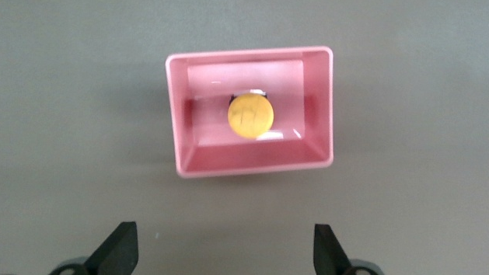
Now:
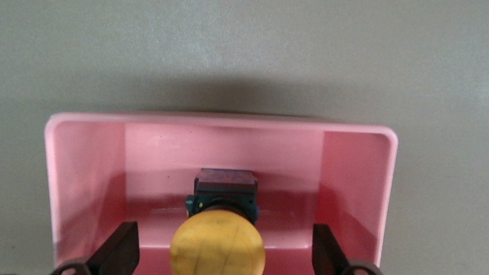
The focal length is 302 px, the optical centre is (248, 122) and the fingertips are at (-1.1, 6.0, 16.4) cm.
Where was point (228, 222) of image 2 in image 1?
[254, 96]
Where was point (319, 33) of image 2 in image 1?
[293, 6]
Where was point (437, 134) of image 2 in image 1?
[372, 60]
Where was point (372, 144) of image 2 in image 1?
[322, 59]
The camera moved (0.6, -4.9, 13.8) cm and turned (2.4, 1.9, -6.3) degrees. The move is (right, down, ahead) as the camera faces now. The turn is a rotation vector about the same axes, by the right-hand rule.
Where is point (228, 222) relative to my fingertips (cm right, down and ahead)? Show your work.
In image 1: (254, 96)
Lens distortion: small
Without the rotation = (254, 96) rotated by (-2.4, -1.9, 6.3) degrees = (246, 109)
Parallax in y = 109 - 222 = -113 px
Pixels from centre = 109 - 122 = -13 px
Depth = (focal length * move down - pixels from centre * move ahead) / parallax = (302 * (-4.9) - (-13) * 13.8) / (-113) = (-1479.8 - (-179.4)) / (-113) = -1300.4 / (-113) = 11.5 cm
Right of the camera = (x - centre x) * depth / focal length = (228 - 248) * 11.5 / 302 = -0.8 cm
Down from the camera = (y - centre y) * depth / focal length = (222 - 122) * 11.5 / 302 = 3.8 cm
Offset = (right, down, depth) - fingertips = (-0.8, 3.8, 11.5) - (-1.1, 6.0, 16.4) = (0.3, -2.2, -4.9) cm
Between the fingers? no
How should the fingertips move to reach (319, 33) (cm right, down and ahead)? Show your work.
In image 1: (293, 6)
Lens distortion: small
Without the rotation = (293, 6) rotated by (-2.4, -1.9, 6.3) degrees = (294, 26)
Parallax in x = 294 - 319 = -25 px
Pixels from centre = 294 - 248 = 46 px
Depth = (focal length * move right - pixels from centre * move ahead) / parallax = (302 * 0.6 - 46 * 13.8) / (-25) = (181.2 - 634.8) / (-25) = -453.6 / (-25) = 18.1 cm
Right of the camera = (x - centre x) * depth / focal length = (319 - 248) * 18.1 / 302 = 4.3 cm
Down from the camera = (y - centre y) * depth / focal length = (33 - 122) * 18.1 / 302 = -5.3 cm
Offset = (right, down, depth) - fingertips = (4.3, -5.3, 18.1) - (-1.1, 6.0, 16.4) = (5.4, -11.3, 1.7) cm
Between the fingers? no
